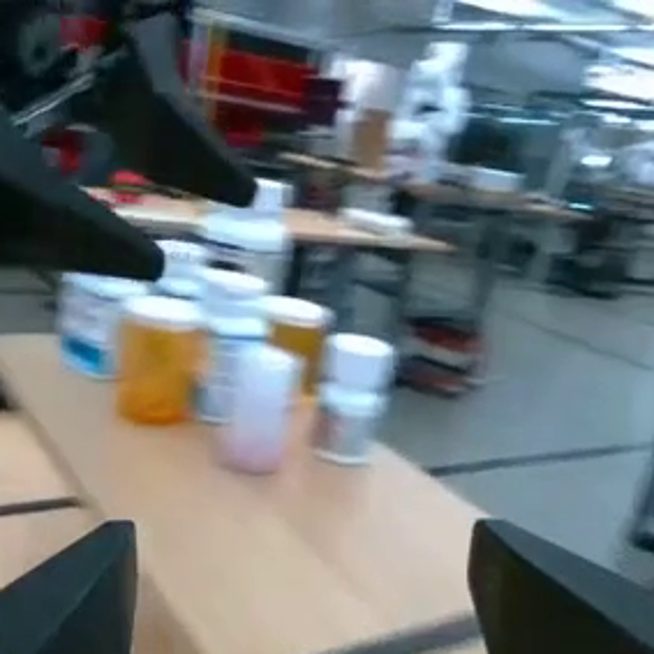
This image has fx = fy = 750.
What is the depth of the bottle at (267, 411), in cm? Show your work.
Real size ≈ 3.2 cm
Endpoints: (231, 402), (289, 417)
Apparent size = √((289 - 231)² + (417 - 402)²) = 60 px
Distance = focal length × real size / apparent size = 750 × 3.2 / 60 = 40.0 cm
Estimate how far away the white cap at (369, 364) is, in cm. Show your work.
Real size ≈ 3.6 cm
Endpoints: (328, 358), (392, 368)
Apparent size = √((392 - 328)² + (368 - 358)²) = 65 px
Distance = focal length × real size / apparent size = 750 × 3.6 / 65 = 41.5 cm
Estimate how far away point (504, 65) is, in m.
4.918
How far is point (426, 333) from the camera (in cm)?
360.7
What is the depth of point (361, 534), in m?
0.348
